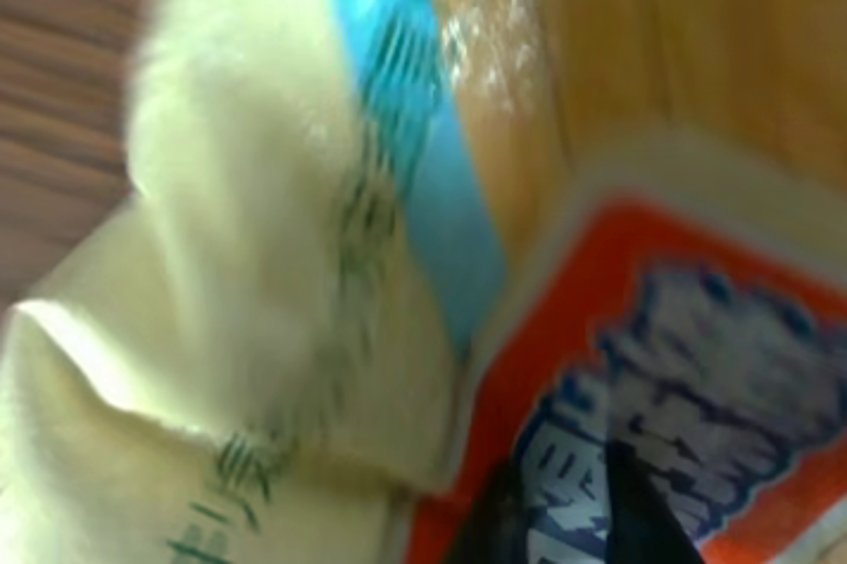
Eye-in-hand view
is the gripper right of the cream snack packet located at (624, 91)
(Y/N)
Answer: N
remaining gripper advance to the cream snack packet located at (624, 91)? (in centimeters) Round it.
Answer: 3cm
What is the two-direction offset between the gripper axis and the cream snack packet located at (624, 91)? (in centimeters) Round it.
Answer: right: 1cm, then up: 5cm
